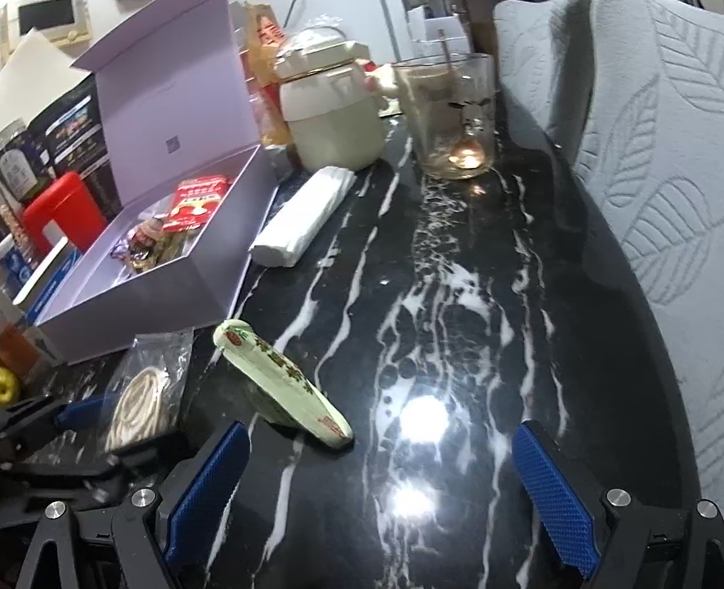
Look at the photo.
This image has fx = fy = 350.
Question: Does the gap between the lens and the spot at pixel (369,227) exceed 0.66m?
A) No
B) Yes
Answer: A

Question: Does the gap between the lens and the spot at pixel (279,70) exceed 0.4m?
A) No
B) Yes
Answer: A

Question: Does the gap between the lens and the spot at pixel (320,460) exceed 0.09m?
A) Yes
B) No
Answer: A

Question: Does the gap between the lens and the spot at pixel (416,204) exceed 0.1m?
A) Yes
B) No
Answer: A

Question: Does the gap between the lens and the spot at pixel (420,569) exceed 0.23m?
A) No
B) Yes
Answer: A

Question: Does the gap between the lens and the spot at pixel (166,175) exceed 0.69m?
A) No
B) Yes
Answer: A

